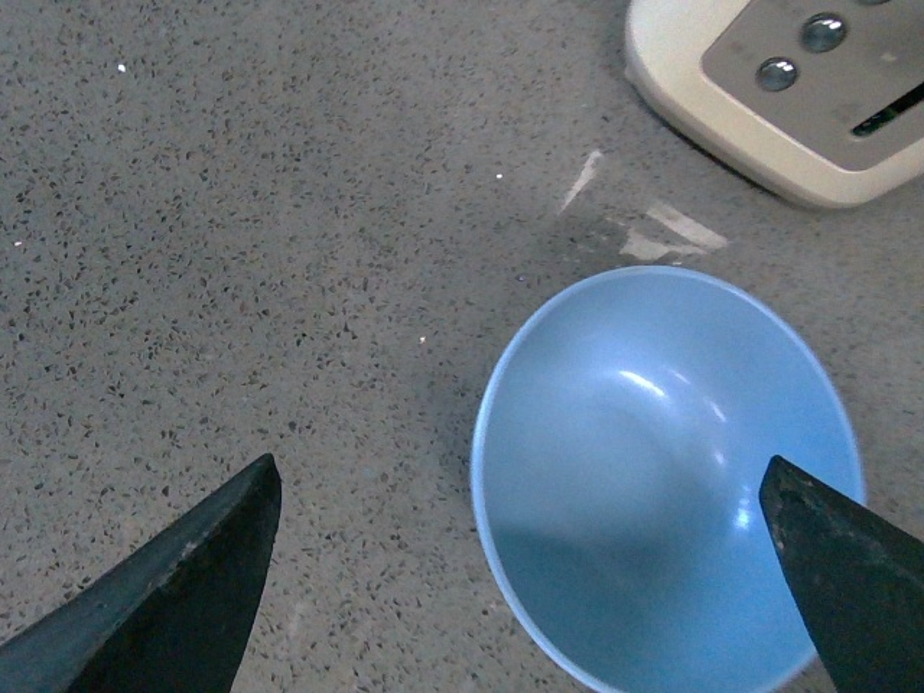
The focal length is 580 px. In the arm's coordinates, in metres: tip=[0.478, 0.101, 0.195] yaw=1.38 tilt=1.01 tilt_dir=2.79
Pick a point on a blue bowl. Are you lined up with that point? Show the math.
Blue bowl: at (666, 475)
Where the gripper would land, going straight down: (395, 561)
Gap right in the image ~ 0.104 m
Gap up in the image ~ 0.035 m
Image right, in the arm's axes = (cos(yaw), sin(yaw)) = (cos(1.38), sin(1.38)) = (0.190, 0.982)
Image up, in the arm's axes = (-sin(yaw), cos(yaw)) = (-0.982, 0.190)
Move = gap right * image right + gap up * image up = 0.104 * (0.190, 0.982) + 0.035 * (-0.982, 0.190) = (-0.015, 0.109) m
Goal = tip + move = (0.478, 0.101) + (-0.015, 0.109) = (0.463, 0.210) m
Length of the move = sqrt((-0.015)**2 + 0.109**2) = 0.110 m
Lined up (within 0.02 m)? 0.110 >= 0.02, so no
